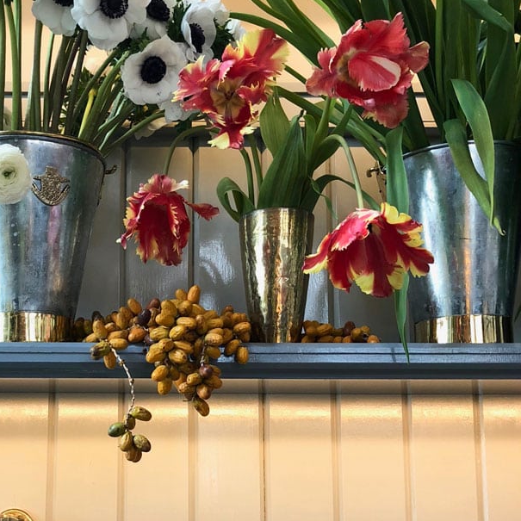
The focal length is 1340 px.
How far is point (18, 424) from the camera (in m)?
1.721
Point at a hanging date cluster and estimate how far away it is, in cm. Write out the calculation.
Pixel: (169, 351)
Edges: (110, 426), (243, 313)
Span in pixels = sqrt((243 - 110)^2 + (426 - 313)^2) = 175 px
True span ≈ 19.1 cm
Distance from the camera = focal length * true span / span in pixels = 1340 * 19.1 / 175 = 146.3 cm
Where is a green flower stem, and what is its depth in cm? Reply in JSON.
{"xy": [0, 55], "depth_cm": 155.1}
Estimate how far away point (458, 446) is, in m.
1.711
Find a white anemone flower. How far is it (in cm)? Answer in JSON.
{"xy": [112, 4], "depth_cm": 148.5}
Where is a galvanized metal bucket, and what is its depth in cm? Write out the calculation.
Pixel: (32, 236)
Edges: (18, 339), (46, 135)
Span in pixels = sqrt((46 - 18)^2 + (339 - 135)^2) = 206 px
True span ≈ 23.7 cm
Distance from the camera = focal length * true span / span in pixels = 1340 * 23.7 / 206 = 154.2 cm
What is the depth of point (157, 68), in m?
1.520
